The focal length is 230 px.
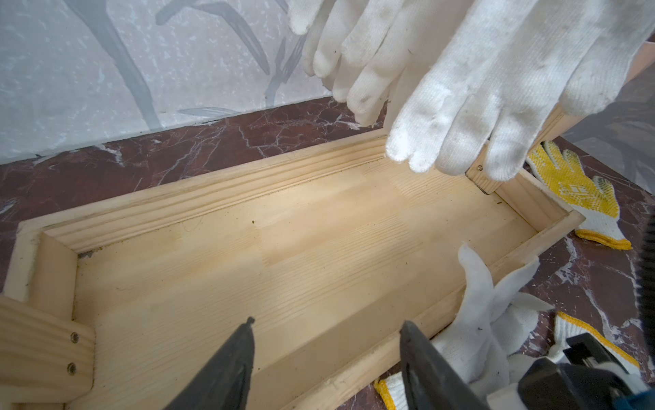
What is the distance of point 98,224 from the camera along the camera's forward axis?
226mm

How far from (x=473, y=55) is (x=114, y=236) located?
34.7 centimetres

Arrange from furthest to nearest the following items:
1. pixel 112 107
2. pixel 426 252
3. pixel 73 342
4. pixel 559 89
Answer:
pixel 112 107, pixel 426 252, pixel 73 342, pixel 559 89

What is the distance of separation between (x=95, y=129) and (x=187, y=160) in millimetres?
159

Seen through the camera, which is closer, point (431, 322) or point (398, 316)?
point (431, 322)

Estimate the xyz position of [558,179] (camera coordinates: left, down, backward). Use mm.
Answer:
(-417, -41, -410)

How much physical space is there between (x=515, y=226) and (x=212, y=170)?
44.8cm

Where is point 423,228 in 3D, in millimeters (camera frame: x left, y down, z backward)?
(-131, 31, -311)

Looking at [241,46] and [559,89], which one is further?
[241,46]

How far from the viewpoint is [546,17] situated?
0.378 feet

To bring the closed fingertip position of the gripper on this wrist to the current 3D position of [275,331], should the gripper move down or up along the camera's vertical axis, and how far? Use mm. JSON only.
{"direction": "down", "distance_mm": 63}

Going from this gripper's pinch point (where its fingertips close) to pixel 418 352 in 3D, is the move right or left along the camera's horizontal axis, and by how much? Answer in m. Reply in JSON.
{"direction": "right", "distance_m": 0.031}

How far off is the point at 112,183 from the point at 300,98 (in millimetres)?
352

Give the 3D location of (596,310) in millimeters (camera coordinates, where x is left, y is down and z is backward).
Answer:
(-332, 121, -280)

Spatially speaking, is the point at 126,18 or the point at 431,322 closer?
the point at 431,322

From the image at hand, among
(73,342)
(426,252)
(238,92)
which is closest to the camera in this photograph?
(73,342)

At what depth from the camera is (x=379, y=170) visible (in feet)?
1.203

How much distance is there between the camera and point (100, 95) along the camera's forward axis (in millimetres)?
328

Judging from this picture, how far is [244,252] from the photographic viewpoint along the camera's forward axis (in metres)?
0.260

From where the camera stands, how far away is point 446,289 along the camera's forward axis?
26.5cm

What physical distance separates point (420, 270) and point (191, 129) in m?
0.396

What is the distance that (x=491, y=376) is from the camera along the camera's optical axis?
0.208 meters

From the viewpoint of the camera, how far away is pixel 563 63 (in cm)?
12.1

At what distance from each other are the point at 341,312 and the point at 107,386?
20.0 centimetres

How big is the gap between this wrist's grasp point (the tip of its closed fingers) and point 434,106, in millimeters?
142

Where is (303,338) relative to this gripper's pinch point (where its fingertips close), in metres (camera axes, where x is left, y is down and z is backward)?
(0.022, 0.069, -0.123)

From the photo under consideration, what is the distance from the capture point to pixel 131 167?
317 millimetres
